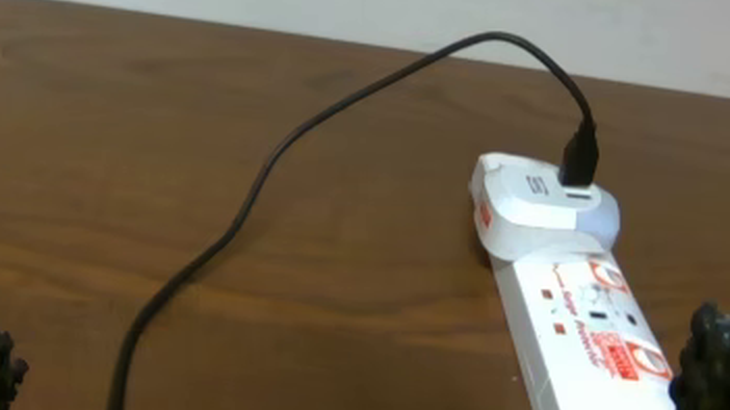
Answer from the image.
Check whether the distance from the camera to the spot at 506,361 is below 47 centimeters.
yes

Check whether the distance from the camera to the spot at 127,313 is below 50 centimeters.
yes

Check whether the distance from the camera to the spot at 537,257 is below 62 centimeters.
yes

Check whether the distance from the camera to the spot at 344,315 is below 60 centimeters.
yes

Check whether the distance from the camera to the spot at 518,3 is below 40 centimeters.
no

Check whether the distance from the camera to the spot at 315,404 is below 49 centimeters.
yes

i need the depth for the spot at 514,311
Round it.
34 centimeters.

